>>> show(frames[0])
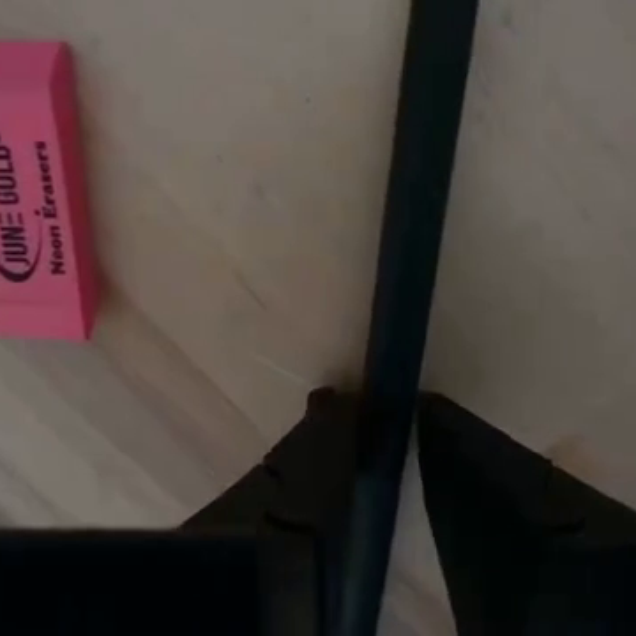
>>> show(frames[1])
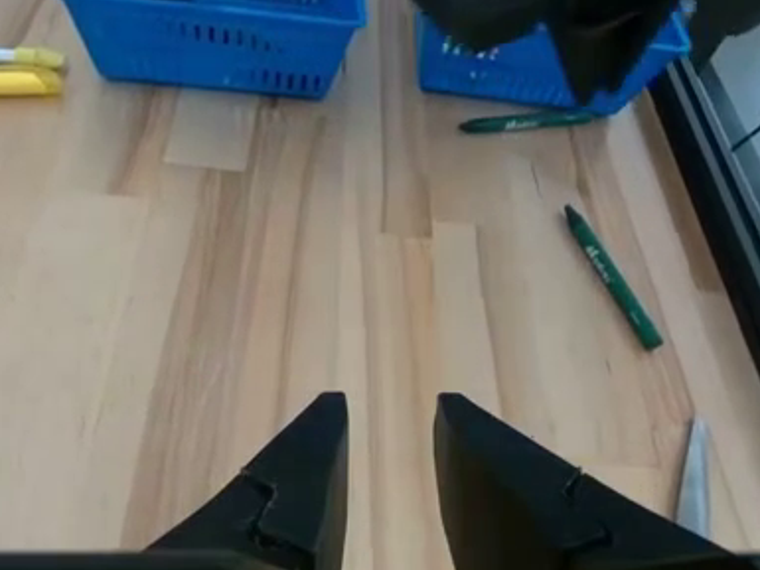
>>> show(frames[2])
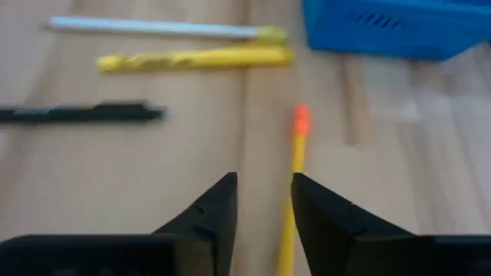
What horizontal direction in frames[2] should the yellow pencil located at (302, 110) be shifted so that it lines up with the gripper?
left
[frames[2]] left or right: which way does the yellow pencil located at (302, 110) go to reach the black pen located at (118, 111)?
left
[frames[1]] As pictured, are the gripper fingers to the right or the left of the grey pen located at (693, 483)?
left
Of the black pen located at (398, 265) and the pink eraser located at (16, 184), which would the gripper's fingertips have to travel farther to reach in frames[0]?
pink eraser
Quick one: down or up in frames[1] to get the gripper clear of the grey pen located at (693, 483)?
up
